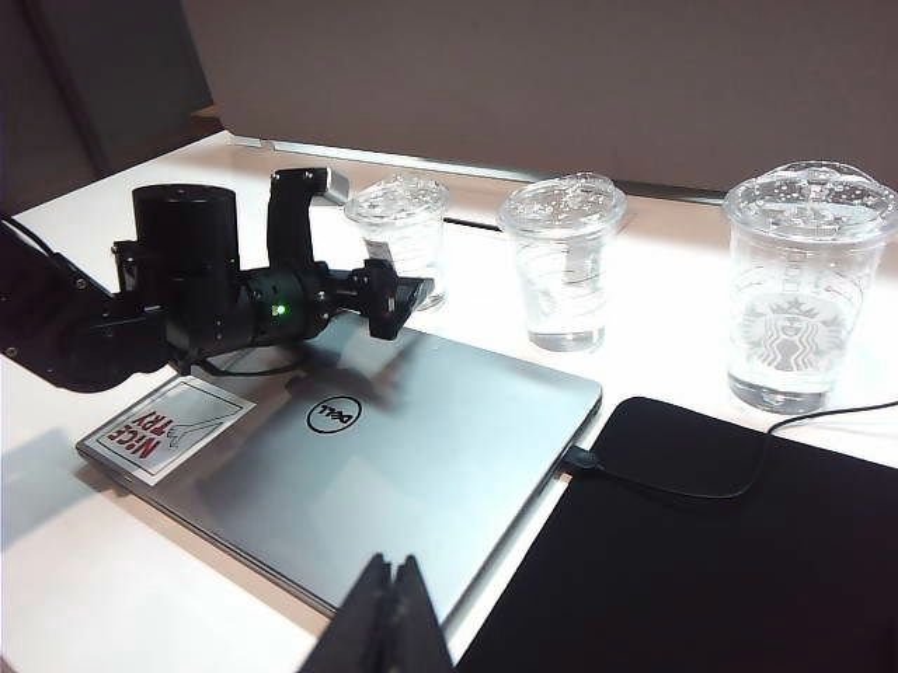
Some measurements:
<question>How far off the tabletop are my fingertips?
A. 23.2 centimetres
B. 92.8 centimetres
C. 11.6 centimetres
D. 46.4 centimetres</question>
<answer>A.</answer>
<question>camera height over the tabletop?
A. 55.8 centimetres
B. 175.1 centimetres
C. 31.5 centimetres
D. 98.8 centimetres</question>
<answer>C.</answer>
